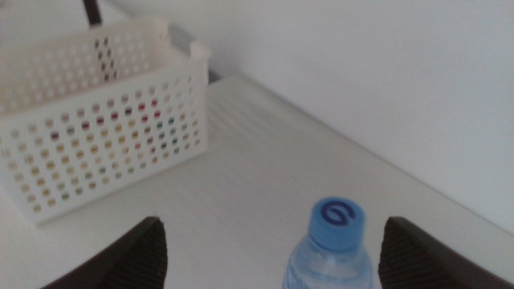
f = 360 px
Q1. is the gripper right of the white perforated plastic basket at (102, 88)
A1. yes

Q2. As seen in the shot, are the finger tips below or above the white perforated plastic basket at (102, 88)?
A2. below

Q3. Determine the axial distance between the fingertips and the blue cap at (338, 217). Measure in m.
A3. 0.074 m

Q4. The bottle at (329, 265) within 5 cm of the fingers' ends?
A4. no

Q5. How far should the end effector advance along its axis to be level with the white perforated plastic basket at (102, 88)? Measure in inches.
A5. 10.2 in

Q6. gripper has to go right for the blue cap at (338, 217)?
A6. yes

